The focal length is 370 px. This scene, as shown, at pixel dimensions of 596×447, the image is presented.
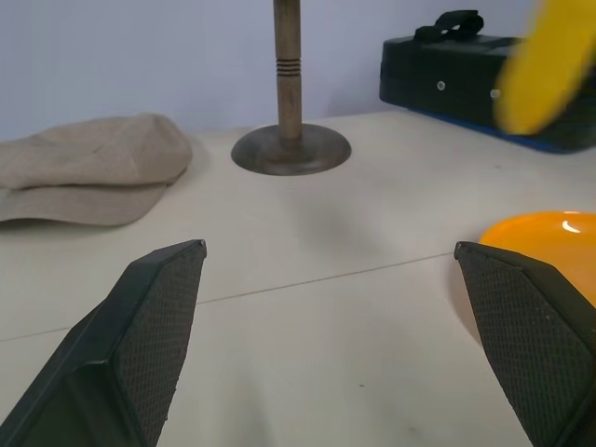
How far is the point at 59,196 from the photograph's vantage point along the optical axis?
0.37 meters

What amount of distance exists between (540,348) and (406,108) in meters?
0.67

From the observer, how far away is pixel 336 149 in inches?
19.70

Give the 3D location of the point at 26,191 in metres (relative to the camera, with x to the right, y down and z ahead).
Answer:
(-0.277, -0.034, 0.371)

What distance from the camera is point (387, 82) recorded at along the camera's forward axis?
0.69 metres

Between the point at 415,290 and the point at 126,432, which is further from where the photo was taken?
the point at 415,290

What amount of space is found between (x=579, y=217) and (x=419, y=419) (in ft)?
0.81

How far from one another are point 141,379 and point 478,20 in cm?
75.5

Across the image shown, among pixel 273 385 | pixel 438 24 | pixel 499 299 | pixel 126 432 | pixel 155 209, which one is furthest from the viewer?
pixel 438 24

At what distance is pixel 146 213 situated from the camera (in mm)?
376

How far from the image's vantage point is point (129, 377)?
0.06 m

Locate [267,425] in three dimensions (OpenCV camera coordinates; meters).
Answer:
(-0.015, 0.105, 0.190)

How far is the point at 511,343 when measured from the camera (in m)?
0.08

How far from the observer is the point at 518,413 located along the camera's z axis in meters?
0.07

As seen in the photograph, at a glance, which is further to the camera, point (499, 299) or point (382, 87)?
point (382, 87)

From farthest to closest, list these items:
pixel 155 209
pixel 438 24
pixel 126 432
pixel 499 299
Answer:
pixel 438 24
pixel 155 209
pixel 499 299
pixel 126 432

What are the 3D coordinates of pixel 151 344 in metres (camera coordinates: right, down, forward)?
(-0.027, 0.022, 0.067)

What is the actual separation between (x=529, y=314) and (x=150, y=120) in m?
0.45

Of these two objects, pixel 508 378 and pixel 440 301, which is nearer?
pixel 508 378

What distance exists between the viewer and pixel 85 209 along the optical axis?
36.6 cm

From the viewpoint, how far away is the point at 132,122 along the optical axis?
432mm

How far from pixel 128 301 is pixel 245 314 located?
0.20 meters

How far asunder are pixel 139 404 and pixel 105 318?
0.02 meters
